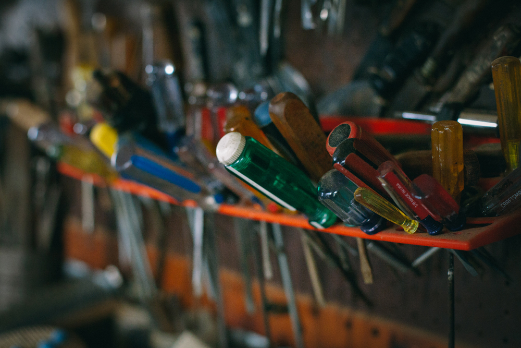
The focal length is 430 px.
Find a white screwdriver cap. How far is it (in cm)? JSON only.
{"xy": [230, 147], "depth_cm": 33.2}
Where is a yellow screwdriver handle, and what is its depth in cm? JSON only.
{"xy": [448, 156], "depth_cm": 32.8}
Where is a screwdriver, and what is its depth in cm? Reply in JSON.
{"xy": [272, 177], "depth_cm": 36.1}
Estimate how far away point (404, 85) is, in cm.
47.1
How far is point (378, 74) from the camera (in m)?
0.462
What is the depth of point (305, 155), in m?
0.374
